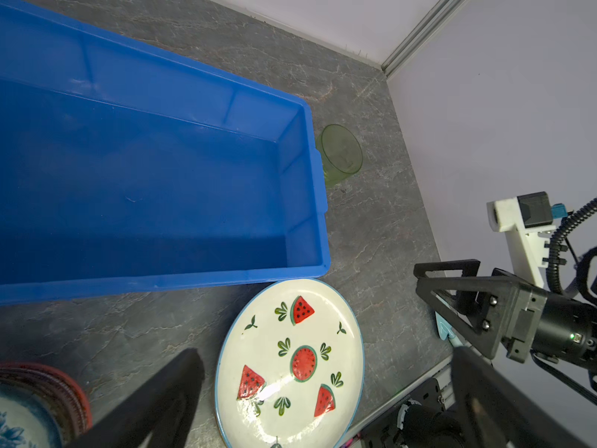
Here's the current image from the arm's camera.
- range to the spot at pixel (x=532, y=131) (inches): 18.4
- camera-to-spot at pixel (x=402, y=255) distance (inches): 20.7
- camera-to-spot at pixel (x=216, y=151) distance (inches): 15.2
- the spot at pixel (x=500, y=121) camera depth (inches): 20.1
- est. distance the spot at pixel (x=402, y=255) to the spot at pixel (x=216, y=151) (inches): 16.1
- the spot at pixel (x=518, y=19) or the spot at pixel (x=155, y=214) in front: spot at pixel (x=155, y=214)
